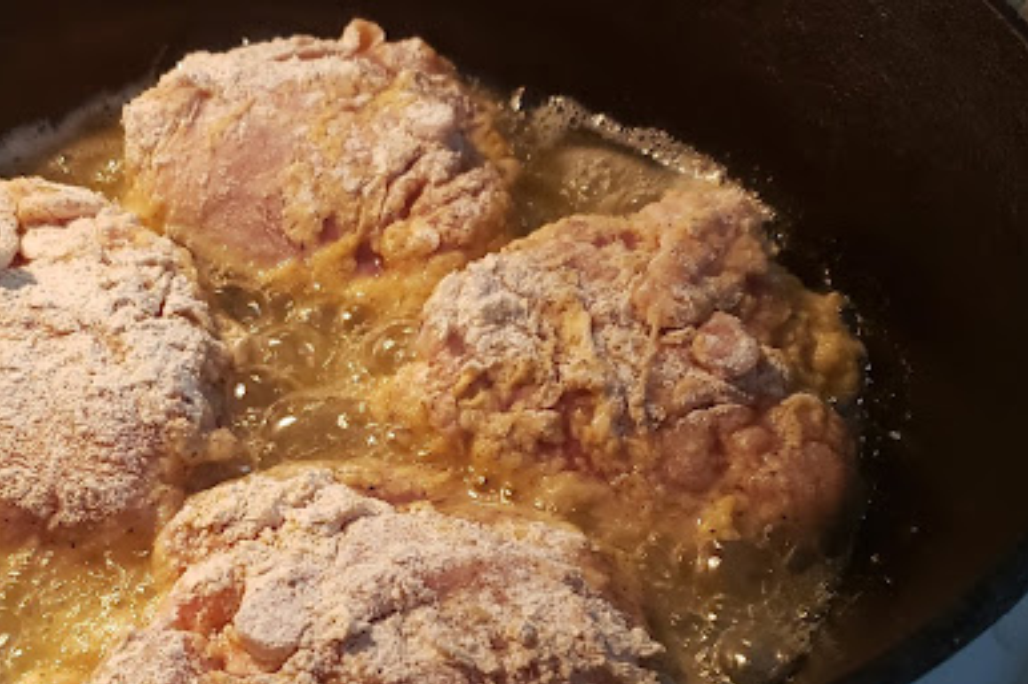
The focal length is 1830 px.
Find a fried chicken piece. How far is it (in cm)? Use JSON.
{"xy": [366, 653], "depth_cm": 37.0}
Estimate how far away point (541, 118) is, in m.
0.530
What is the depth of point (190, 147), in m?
0.485
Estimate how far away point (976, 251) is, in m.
0.427
